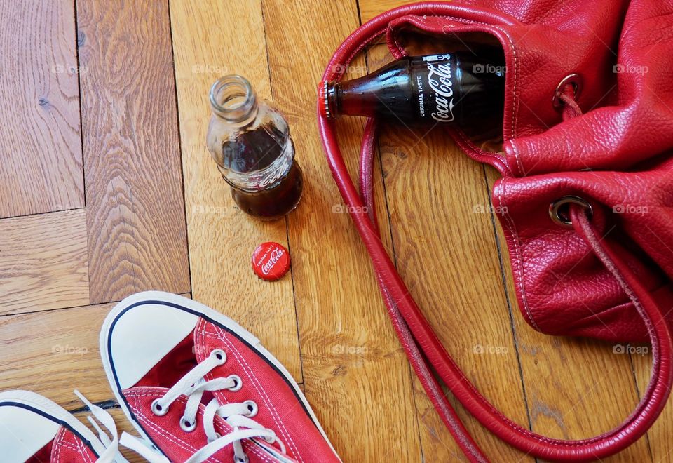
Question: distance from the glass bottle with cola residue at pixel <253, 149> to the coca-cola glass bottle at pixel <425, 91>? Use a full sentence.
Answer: The vector from the glass bottle with cola residue at pixel <253, 149> to the coca-cola glass bottle at pixel <425, 91> has a length of 14.0 cm.

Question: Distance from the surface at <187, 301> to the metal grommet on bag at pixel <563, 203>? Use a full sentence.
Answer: The segment joining the metal grommet on bag at pixel <563, 203> and the surface at <187, 301> has a length of 29.8 cm.

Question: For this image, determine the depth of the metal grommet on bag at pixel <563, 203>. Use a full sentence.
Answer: The camera is separated from the metal grommet on bag at pixel <563, 203> by 55.4 cm.

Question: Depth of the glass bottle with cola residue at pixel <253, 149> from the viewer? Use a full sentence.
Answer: The glass bottle with cola residue at pixel <253, 149> lies at roughly 57.6 cm from the camera.

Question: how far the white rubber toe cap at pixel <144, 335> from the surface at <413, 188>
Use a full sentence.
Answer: The estimated distance from the surface at <413, 188> to the white rubber toe cap at pixel <144, 335> is 24.6 cm.

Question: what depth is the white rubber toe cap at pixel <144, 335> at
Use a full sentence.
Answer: The white rubber toe cap at pixel <144, 335> has a depth from the camera of 62.8 cm.

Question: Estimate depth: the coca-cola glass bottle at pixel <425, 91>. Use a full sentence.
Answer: The photo places the coca-cola glass bottle at pixel <425, 91> at a depth of 60.7 cm.

